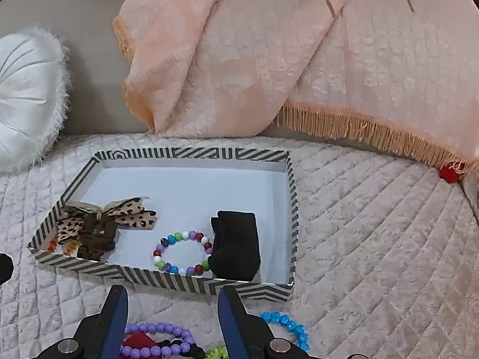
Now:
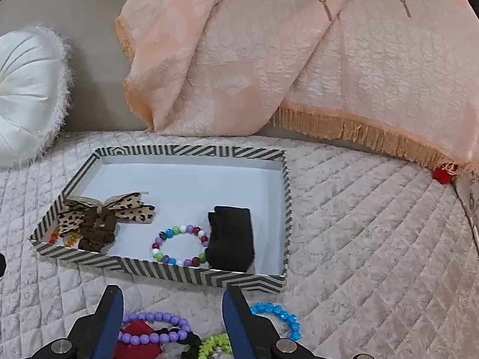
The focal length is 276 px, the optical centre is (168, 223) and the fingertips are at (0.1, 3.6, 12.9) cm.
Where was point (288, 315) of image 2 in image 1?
[295, 325]
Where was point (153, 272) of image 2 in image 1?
[154, 281]
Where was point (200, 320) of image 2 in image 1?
[203, 331]
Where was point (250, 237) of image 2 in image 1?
[256, 243]
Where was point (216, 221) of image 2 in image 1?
[219, 227]
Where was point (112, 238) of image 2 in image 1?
[112, 245]
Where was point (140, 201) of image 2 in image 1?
[141, 207]
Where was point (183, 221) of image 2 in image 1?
[186, 227]
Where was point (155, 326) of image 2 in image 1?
[157, 337]
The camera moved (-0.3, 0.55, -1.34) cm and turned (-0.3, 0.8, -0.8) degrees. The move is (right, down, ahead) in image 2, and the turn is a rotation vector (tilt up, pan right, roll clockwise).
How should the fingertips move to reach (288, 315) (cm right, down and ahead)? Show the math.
Match in image 1: (295, 325)
Lens distortion: too large to triangulate
Estimated depth ≈ 24.3 cm
Right of the camera ≈ 11.8 cm
Down from the camera ≈ 9.1 cm
From the fingertips = (right, down, depth) − fingertips = (11.8, 9.1, 24.3) − (0.1, 3.6, 12.9) = (11.7, 5.5, 11.4) cm
Between the fingers? no
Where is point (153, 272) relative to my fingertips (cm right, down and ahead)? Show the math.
Match in image 1: (154, 281)
Lens distortion: small
With the camera's turn undone = (154, 281) rotated by (0.3, -0.8, 0.8) degrees = (149, 279)
Shift in y = 279 − 272 = 7 px, too small to triangulate
Estimated depth ≈ 30.1 cm
Right of the camera = (x − centre x) × depth ÷ focal length = (153 − 168) × 30.1 ÷ 276 = -1.6 cm
Down from the camera = (y − centre y) × depth ÷ focal length = (272 − 223) × 30.1 ÷ 276 = 5.3 cm
From the fingertips = (right, down, depth) − fingertips = (-1.6, 5.3, 30.1) − (0.1, 3.6, 12.9) = (-1.7, 1.7, 17.2) cm
Between the fingers? no
